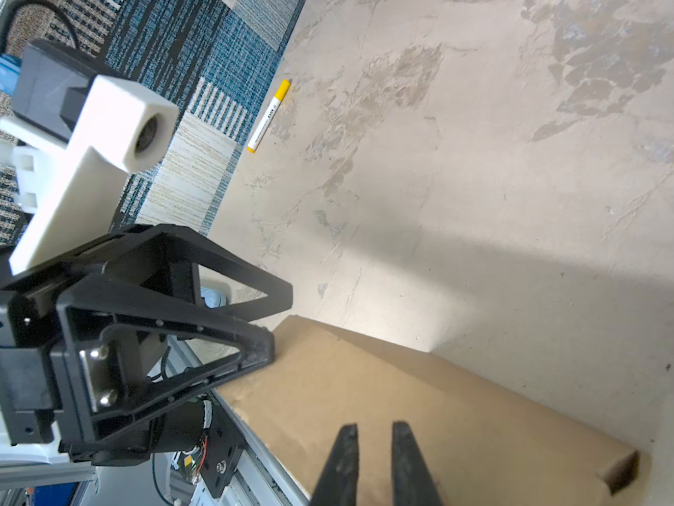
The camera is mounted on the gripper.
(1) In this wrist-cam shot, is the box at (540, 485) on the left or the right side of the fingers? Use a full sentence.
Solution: In this image, the box at (540, 485) sits on the gripper's right.
